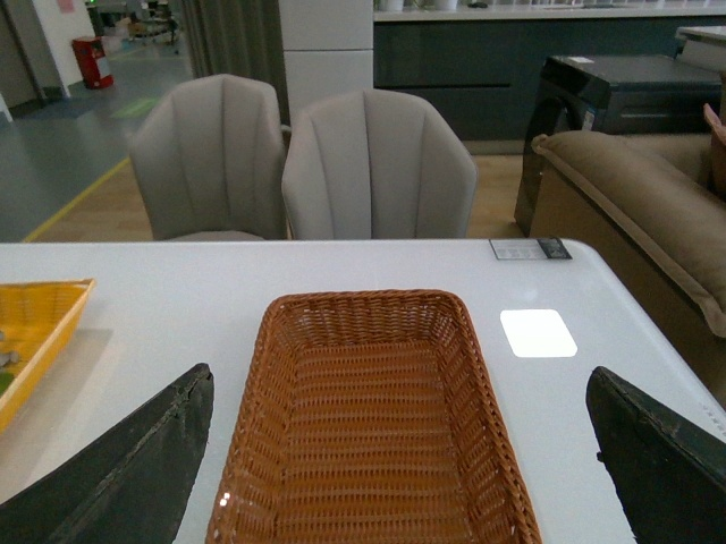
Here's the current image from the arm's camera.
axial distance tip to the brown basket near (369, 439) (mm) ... 240
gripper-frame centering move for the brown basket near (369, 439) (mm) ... left: 2, then down: 305
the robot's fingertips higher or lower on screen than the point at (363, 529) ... higher
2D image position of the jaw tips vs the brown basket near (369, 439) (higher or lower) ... higher
